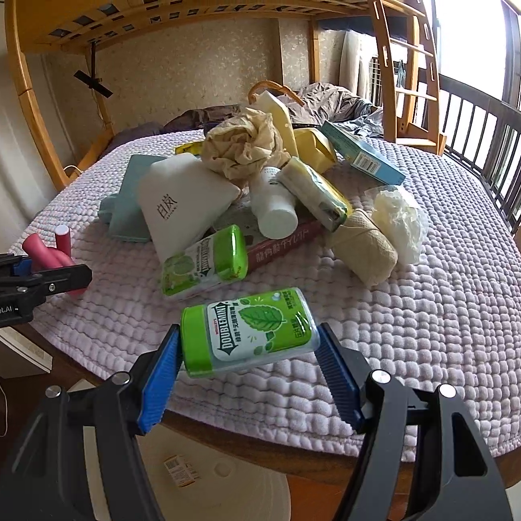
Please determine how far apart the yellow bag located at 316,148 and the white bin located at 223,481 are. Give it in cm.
56.5 centimeters.
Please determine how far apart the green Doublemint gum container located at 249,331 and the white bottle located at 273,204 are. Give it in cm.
8.7 centimeters.
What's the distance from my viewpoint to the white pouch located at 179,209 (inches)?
7.1 inches.
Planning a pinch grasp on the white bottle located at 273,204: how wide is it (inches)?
1.2 inches.
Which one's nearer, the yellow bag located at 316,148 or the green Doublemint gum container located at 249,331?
The green Doublemint gum container.
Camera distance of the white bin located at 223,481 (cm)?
35.8 centimeters.
